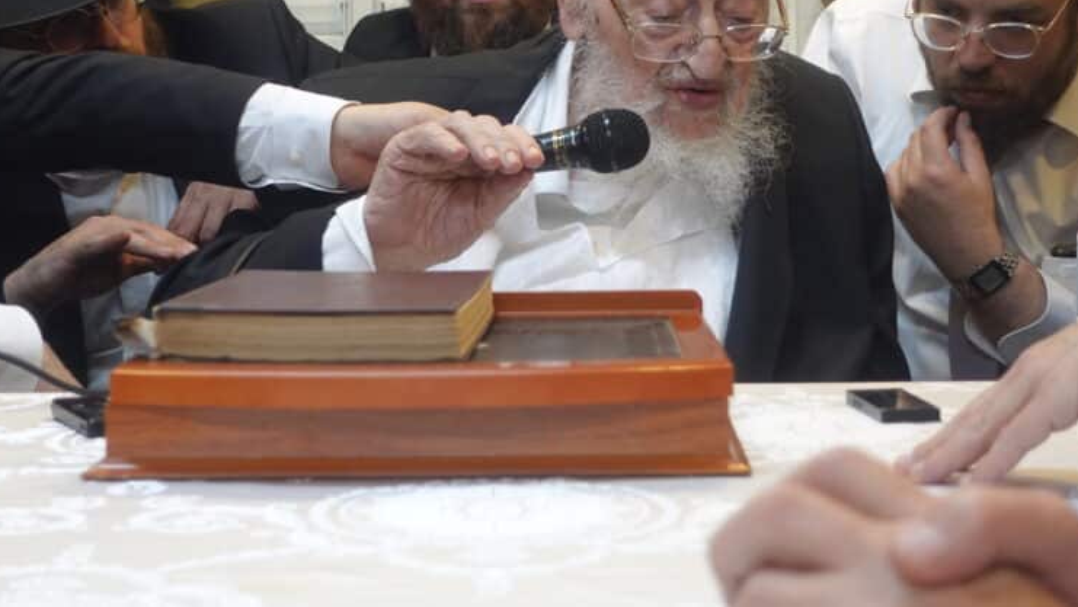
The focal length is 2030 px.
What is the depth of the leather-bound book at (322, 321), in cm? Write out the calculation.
Edges: (152, 314), (493, 314)
Physical span: about 24.3 cm
Span in the image = 493 - 152 = 341 px
Depth = focal length * physical span / span in the image = 2030 * 24.3 / 341 = 144.7 cm
